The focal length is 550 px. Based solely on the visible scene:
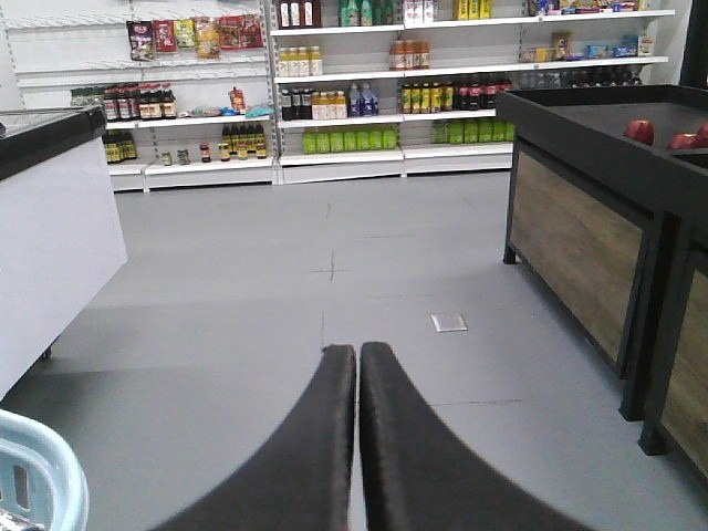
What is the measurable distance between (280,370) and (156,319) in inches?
26.34

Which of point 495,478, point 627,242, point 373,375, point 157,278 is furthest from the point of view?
point 157,278

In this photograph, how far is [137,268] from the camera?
2.68 meters

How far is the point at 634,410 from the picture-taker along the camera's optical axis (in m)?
1.48

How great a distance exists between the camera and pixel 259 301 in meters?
2.29

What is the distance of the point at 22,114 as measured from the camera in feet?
5.22

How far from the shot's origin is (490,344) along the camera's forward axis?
1.90 metres

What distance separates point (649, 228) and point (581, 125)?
13.57 inches

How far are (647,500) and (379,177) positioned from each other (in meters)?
3.02

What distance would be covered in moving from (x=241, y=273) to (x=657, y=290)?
5.774 ft

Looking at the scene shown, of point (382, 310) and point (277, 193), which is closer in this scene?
point (382, 310)

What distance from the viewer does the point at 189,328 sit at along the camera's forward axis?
211.4 cm

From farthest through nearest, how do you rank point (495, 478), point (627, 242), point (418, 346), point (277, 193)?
point (277, 193), point (418, 346), point (627, 242), point (495, 478)

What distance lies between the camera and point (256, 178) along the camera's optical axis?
13.122ft

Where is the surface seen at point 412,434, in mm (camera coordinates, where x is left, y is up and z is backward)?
(-9, -27, -81)

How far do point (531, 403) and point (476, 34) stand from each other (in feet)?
10.45

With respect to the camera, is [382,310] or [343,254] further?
[343,254]

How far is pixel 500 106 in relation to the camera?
7.315 feet

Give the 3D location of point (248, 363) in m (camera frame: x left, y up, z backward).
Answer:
(0.352, -0.393, -1.864)

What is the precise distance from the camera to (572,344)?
187.9 cm

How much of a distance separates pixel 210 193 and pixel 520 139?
2354 millimetres

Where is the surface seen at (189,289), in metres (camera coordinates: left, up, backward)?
(0.721, -0.184, -2.439)

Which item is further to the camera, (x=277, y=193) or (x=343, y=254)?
(x=277, y=193)
